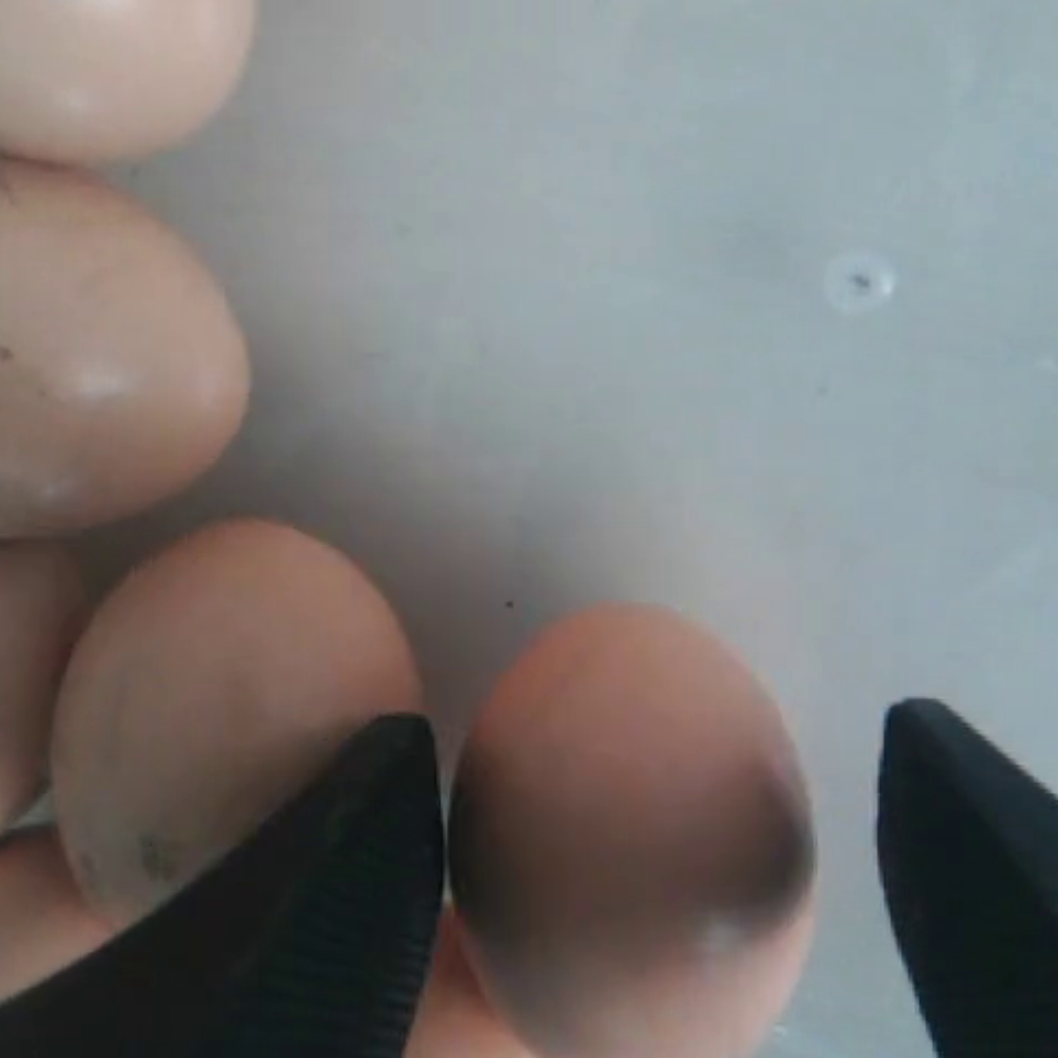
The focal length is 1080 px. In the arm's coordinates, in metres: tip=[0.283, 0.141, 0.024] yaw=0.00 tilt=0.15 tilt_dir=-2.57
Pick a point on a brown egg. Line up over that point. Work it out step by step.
Brown egg: at (45, 78)
Where the gripper would land: (656, 789)
Gap right in the image ~ -0.060 m
Gap up in the image ~ 0.071 m
Image right, in the arm's axes = (cos(yaw), sin(yaw)) = (cos(0.00), sin(0.00)) = (1.000, 0.000)
Image up, in the arm's axes = (-sin(yaw), cos(yaw)) = (0.000, 1.000)
Move = gap right * image right + gap up * image up = -0.060 * (1.000, 0.000) + 0.071 * (0.000, 1.000) = (-0.060, 0.071) m
Target = tip + move = (0.283, 0.141) + (-0.060, 0.071) = (0.223, 0.212) m
Length of the move = sqrt((-0.060)**2 + 0.071**2) = 0.093 m
Lined up to begin with (within 0.02 m)? 0.093 >= 0.02, so no
